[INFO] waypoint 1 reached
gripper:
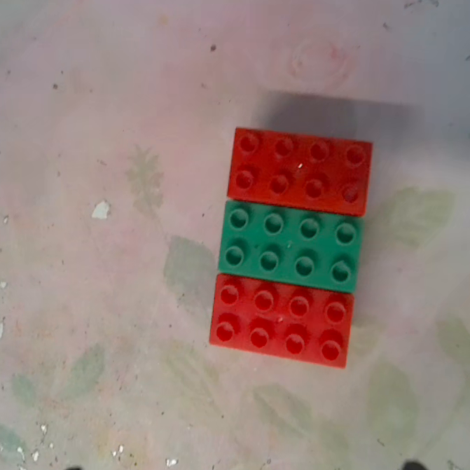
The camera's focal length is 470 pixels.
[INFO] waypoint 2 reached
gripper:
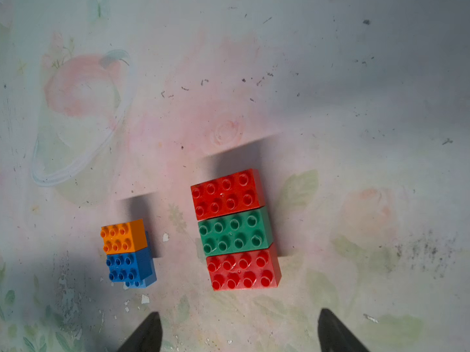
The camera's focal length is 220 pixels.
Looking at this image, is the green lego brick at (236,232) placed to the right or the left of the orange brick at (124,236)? right
